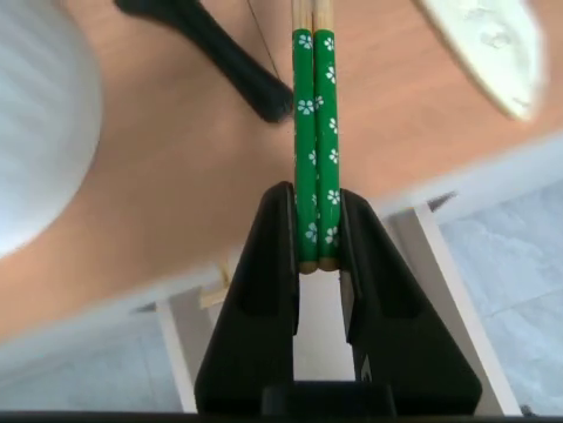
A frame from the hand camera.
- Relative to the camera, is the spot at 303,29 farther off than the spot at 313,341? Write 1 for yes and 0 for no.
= 0
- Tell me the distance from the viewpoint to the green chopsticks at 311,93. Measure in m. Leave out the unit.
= 0.13
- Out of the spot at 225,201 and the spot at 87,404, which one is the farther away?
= spot at 87,404
